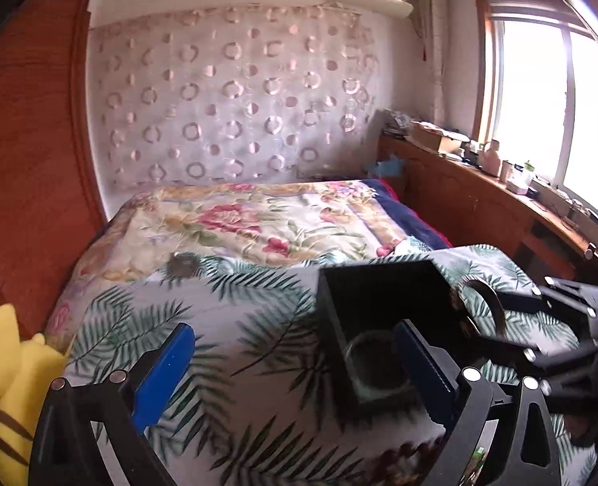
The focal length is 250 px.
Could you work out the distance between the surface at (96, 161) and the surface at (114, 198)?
roughly 0.384 m
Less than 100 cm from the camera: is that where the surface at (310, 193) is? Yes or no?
no
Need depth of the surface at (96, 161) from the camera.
roughly 1.467 m
